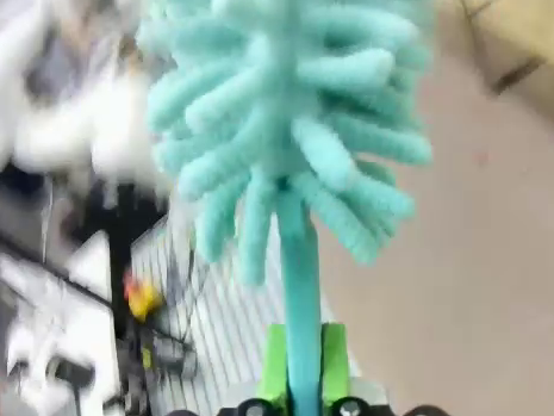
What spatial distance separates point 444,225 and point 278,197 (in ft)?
1.754

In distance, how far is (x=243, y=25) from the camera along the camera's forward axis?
9.1 centimetres

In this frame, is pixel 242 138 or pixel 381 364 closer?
pixel 242 138

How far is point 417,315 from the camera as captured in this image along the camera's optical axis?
534mm

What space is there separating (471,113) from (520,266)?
0.960 ft

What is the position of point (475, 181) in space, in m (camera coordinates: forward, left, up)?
(0.591, -0.293, 0.042)

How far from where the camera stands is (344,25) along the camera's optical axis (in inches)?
3.49

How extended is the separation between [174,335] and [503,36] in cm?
89.9

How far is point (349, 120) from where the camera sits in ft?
0.313

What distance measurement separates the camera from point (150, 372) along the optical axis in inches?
36.34

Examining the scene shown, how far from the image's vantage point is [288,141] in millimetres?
97

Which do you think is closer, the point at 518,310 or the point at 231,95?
the point at 231,95

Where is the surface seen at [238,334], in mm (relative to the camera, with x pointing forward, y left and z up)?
(866, 81, -261)

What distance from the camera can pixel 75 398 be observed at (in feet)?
2.881

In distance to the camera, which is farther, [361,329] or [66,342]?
[66,342]

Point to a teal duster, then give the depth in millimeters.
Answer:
[290, 99], 94 millimeters

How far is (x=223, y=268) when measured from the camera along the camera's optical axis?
1.002m

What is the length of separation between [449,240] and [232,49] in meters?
0.537
